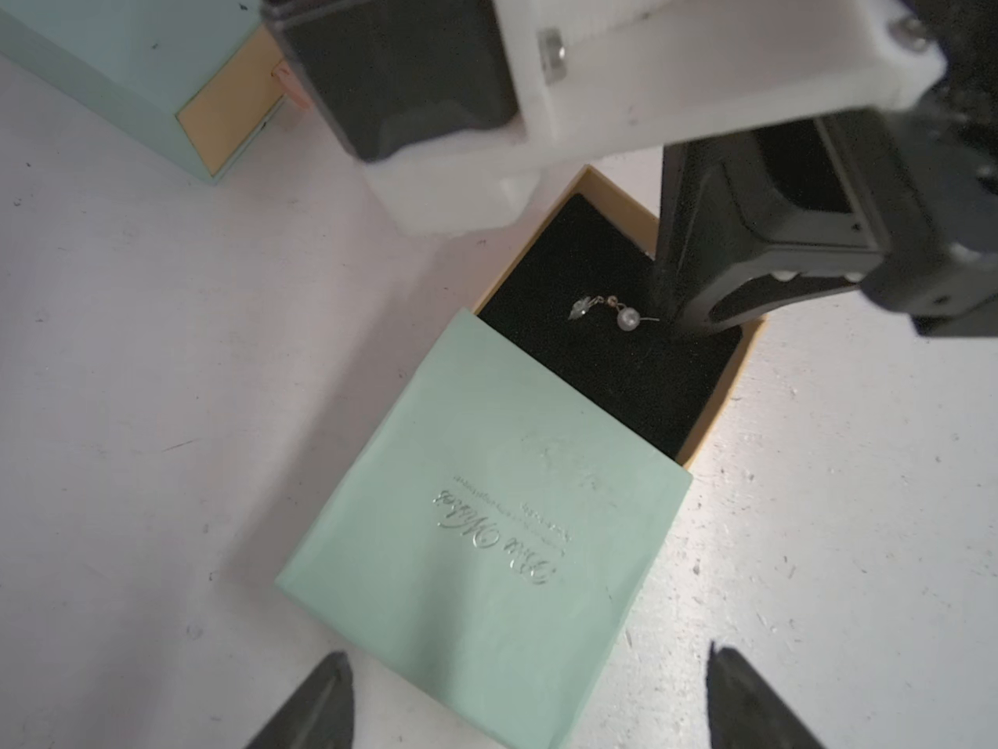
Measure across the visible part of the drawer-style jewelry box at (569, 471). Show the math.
Actual size: about 8.9 cm
Opposite edges: (417, 369), (665, 535)
Size in pixels = sqrt((665 - 417)^2 + (535 - 369)^2) = 298 px
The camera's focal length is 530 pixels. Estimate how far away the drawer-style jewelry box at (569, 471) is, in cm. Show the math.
Depth = focal length * actual size / size in pixels = 530 * 8.9 / 298 = 15.8 cm
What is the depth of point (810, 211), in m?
0.094
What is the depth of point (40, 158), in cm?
18.5
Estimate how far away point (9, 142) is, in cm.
18.4
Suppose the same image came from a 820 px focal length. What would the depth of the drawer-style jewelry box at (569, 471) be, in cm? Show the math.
Depth = focal length * actual size / size in pixels = 820 * 8.9 / 298 = 24.5 cm
